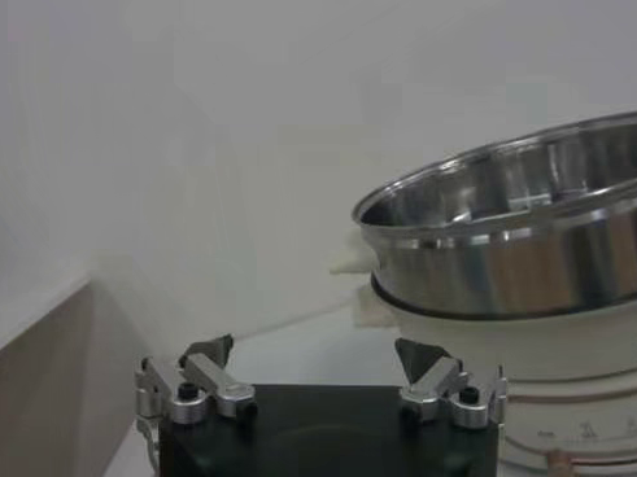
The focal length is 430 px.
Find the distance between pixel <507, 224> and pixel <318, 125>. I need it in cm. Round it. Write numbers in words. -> forty-seven centimetres
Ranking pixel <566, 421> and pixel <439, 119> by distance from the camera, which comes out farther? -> pixel <439, 119>
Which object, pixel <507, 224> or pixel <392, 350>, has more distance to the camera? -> pixel <392, 350>
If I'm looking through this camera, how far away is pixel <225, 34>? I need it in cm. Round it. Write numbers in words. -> sixty-five centimetres
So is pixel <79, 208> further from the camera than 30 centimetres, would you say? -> yes
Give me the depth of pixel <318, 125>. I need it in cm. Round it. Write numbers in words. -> sixty-nine centimetres
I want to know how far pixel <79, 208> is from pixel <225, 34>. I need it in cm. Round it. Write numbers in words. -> thirty-seven centimetres
